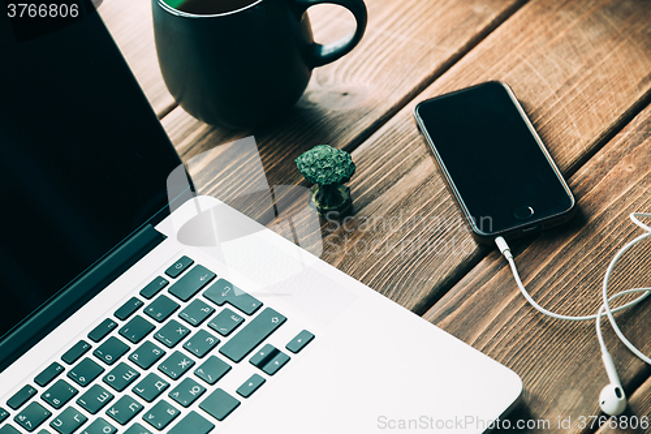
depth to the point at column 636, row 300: 0.555 meters
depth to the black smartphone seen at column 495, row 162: 0.614 meters
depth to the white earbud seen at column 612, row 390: 0.519 meters
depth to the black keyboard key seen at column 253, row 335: 0.542 meters
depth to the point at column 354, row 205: 0.632 meters
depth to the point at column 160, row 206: 0.602 meters
